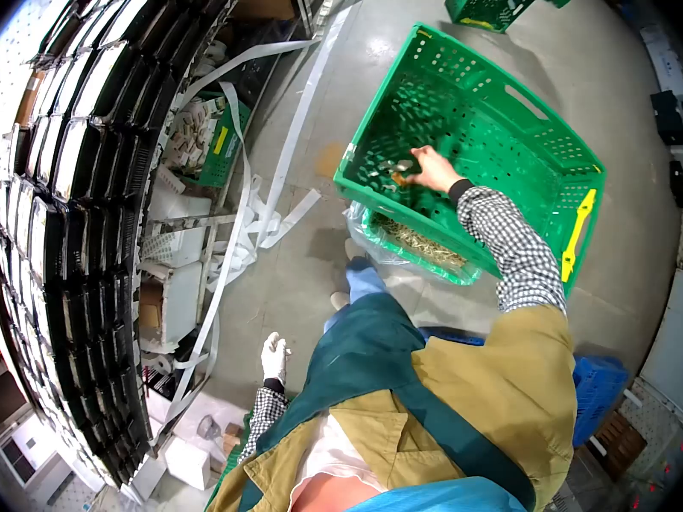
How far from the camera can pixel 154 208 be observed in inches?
34.47

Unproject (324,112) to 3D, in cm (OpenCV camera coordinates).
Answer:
(-9.0, -77.2, 126.5)

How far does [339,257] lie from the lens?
134.8cm

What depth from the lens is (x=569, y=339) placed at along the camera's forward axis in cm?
18.7

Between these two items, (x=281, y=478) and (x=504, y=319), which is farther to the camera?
(x=504, y=319)

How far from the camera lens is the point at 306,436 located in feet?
0.758

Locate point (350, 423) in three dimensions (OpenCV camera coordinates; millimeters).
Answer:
(9, 153, 206)

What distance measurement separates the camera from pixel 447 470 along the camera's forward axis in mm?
129

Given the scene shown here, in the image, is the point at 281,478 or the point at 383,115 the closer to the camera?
the point at 281,478

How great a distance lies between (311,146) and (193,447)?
2609 mm

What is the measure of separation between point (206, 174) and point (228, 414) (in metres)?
1.676

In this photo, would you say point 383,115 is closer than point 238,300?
Yes

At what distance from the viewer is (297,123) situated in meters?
1.257

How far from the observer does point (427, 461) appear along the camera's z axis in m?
0.140

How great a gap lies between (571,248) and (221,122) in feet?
4.144

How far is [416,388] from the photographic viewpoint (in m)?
0.255

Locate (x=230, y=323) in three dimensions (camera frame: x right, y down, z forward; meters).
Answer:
(-0.659, 0.399, 1.431)

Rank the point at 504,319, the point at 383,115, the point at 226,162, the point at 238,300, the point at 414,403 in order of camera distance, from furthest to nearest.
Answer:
1. the point at 238,300
2. the point at 226,162
3. the point at 383,115
4. the point at 504,319
5. the point at 414,403

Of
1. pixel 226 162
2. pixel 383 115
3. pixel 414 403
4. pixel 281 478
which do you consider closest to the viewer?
pixel 281 478

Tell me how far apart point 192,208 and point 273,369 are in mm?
789

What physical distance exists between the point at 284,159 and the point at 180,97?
2.569 feet

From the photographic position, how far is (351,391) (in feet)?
0.901

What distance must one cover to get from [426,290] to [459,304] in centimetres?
22.9
